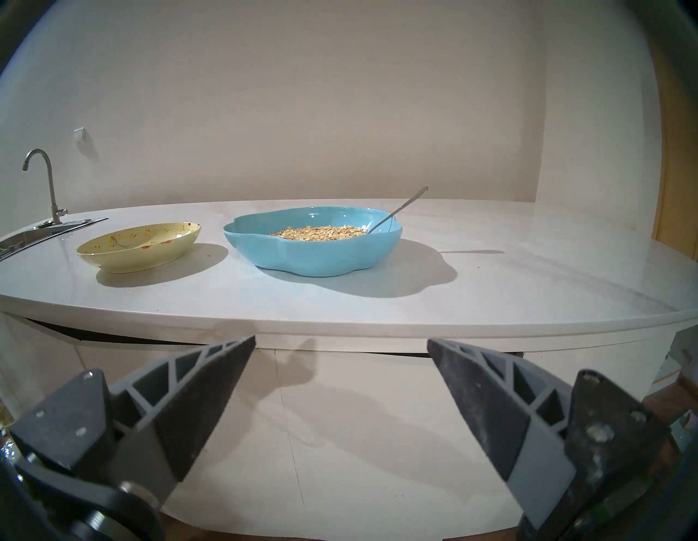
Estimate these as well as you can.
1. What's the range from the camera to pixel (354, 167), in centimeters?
108.2 centimeters, roughly.
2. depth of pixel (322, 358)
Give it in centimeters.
22.1 centimeters or so.
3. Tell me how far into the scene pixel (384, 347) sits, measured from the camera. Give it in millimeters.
216 millimeters or so.
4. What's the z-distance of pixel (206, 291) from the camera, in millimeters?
The depth is 264 millimeters.
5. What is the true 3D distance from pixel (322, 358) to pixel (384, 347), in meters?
0.053 meters
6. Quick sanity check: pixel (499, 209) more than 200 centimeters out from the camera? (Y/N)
N
